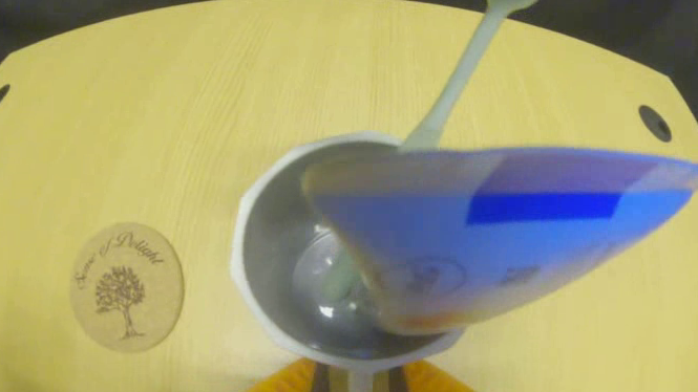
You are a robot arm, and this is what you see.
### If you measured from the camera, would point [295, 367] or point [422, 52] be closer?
Point [295, 367].

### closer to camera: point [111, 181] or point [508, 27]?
Point [111, 181].

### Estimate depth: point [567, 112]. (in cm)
24.3 cm.

